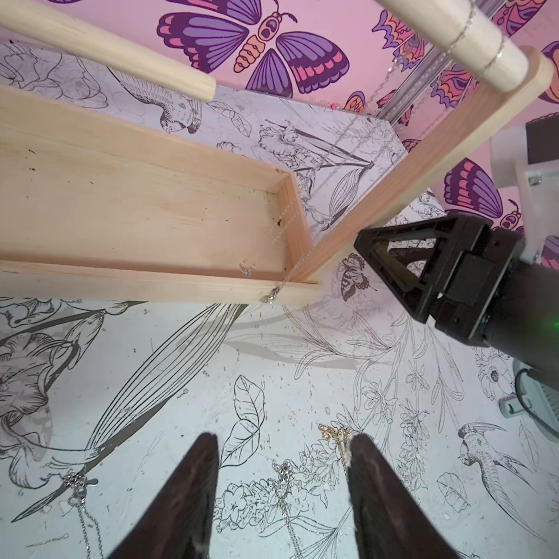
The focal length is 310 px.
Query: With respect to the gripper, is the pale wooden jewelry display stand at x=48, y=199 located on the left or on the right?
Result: For alignment with the pale wooden jewelry display stand at x=48, y=199, the direction of travel is left.
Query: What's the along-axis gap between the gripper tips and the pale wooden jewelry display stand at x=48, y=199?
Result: The pale wooden jewelry display stand at x=48, y=199 lies ahead of the gripper tips, along the gripper axis, by 18.8 centimeters.
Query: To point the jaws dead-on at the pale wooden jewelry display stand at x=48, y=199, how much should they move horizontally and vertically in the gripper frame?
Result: The in-plane displacement from the gripper axis to the pale wooden jewelry display stand at x=48, y=199 amounts to 19.1 centimeters left and 2.5 centimeters up.
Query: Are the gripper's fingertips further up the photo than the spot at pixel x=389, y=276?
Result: No.
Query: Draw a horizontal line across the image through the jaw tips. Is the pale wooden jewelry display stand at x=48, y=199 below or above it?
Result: The pale wooden jewelry display stand at x=48, y=199 appears above the jaw tips in the image.
